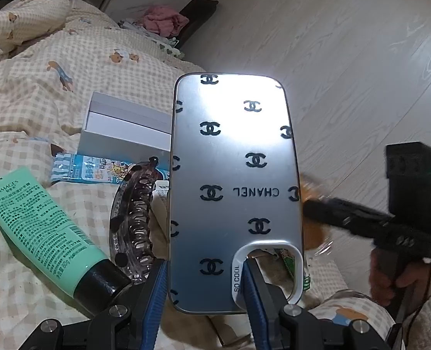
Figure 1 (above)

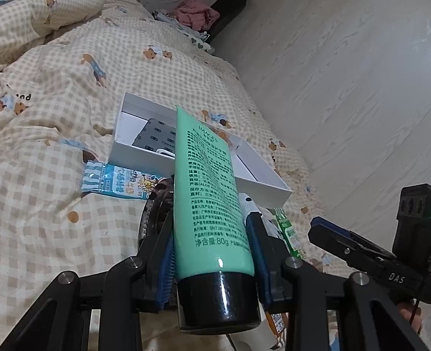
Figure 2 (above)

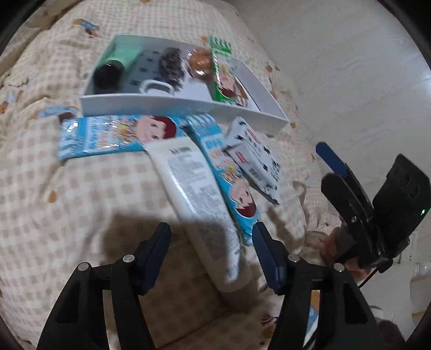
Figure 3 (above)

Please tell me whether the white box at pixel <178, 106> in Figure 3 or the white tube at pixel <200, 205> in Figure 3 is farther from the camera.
The white box
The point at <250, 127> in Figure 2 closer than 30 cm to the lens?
No
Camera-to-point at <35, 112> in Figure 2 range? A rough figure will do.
22 cm
